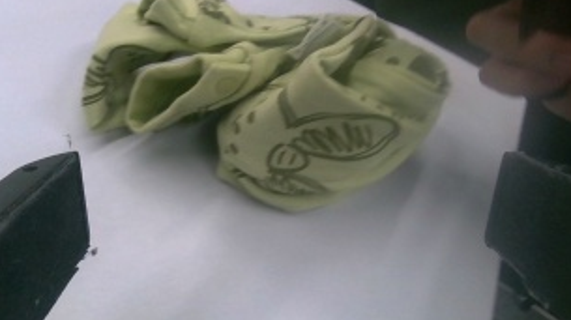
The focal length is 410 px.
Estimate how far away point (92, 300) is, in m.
0.153
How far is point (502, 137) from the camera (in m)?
0.333
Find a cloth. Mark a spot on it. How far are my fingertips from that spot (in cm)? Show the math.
Where the fingertips would meet: pixel (279, 166), depth ~ 11.2 cm
Cloth: pixel (268, 103), depth ~ 18.0 cm
Forward = object depth - fingertip depth = 18.0 - 11.2 = 6.8 cm
Right of the fingertips ~ 0.1 cm
Down from the fingertips ~ -2.6 cm
Straight-line distance = sqrt(forward**2 + right**2 + down**2) = sqrt(6.8**2 + 0.1**2 + (-2.6)**2) = 7.3 cm
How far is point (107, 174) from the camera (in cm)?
19.6
